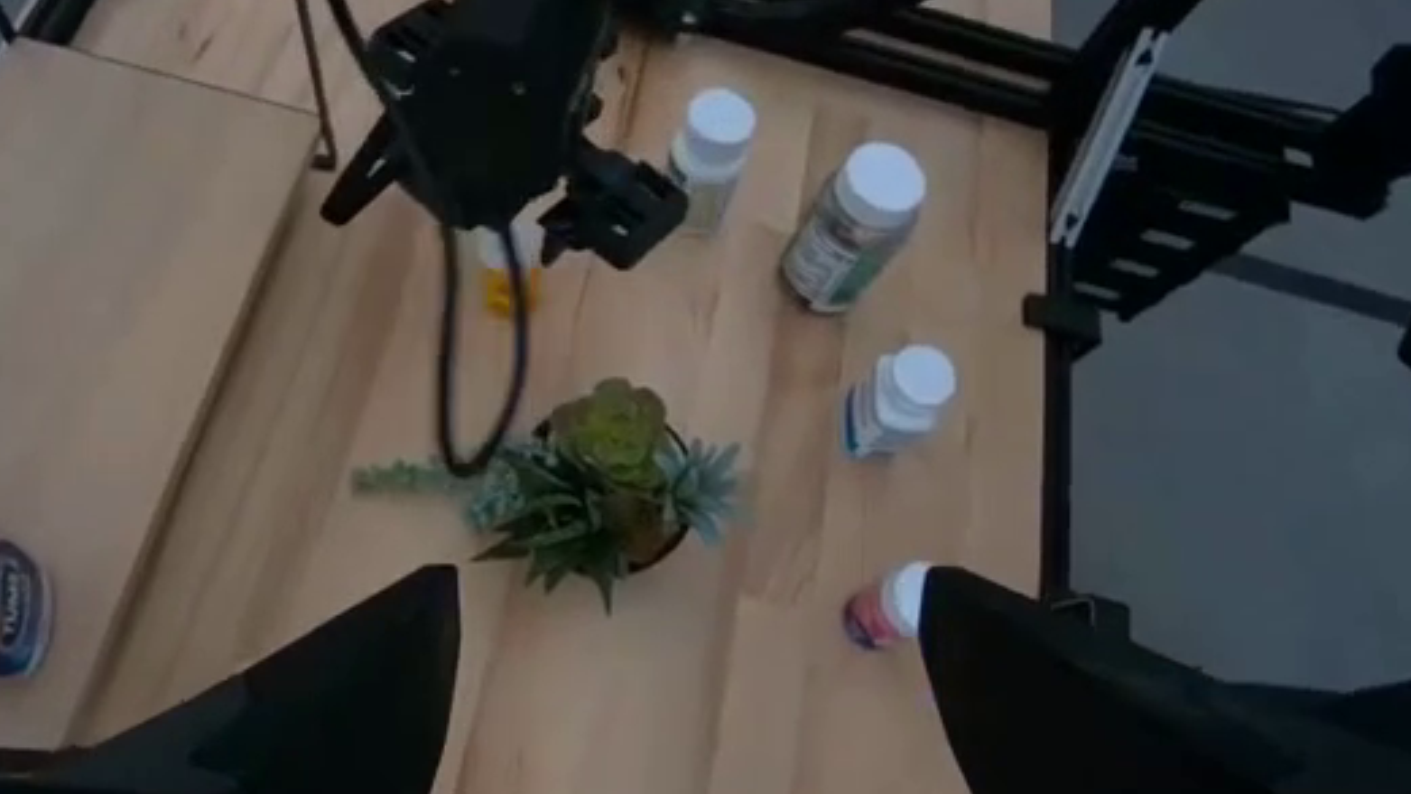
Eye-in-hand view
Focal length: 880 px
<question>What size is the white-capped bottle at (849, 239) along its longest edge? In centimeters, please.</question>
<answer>Probably 11.8 cm.</answer>
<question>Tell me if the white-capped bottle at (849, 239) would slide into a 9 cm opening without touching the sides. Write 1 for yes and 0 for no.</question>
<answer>1</answer>
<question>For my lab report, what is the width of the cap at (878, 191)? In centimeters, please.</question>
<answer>Around 5.0 cm across.</answer>
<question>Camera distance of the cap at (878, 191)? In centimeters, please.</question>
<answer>Roughly 52.0 cm from the viewpoint.</answer>
